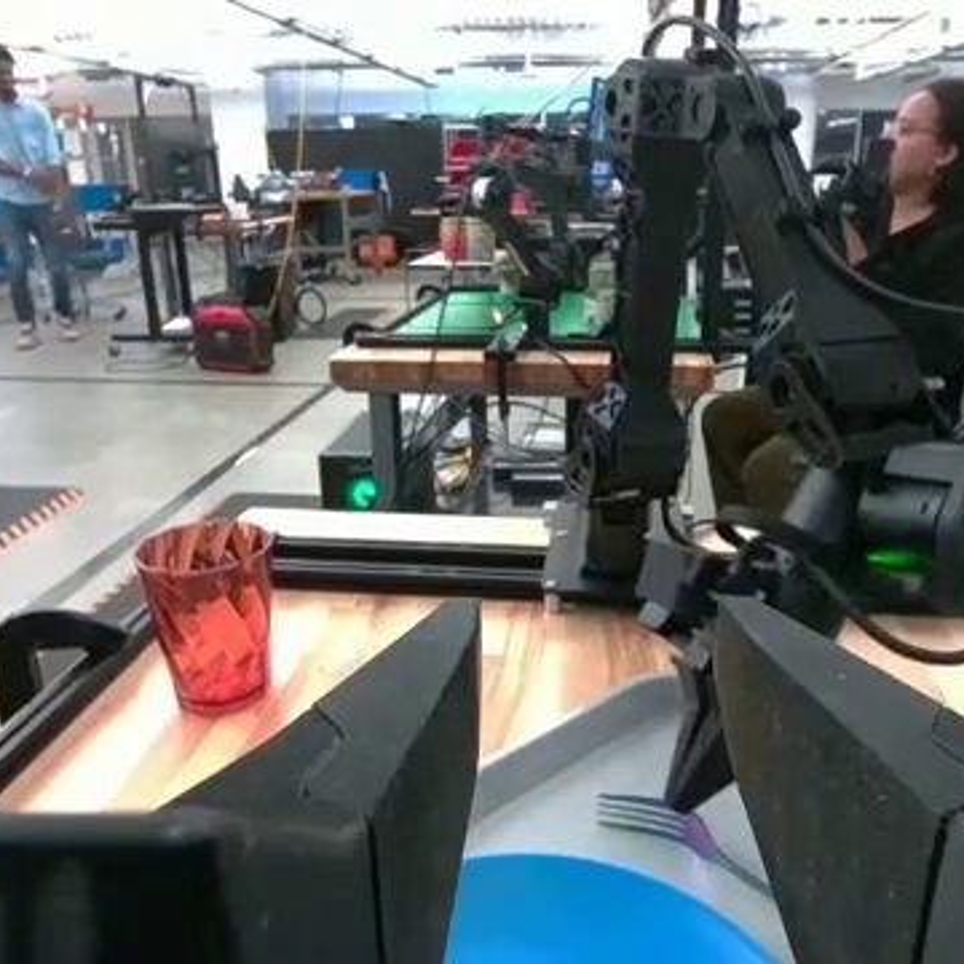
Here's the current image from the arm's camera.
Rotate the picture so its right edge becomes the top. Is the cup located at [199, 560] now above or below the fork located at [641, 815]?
below
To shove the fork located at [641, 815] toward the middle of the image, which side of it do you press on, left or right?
right
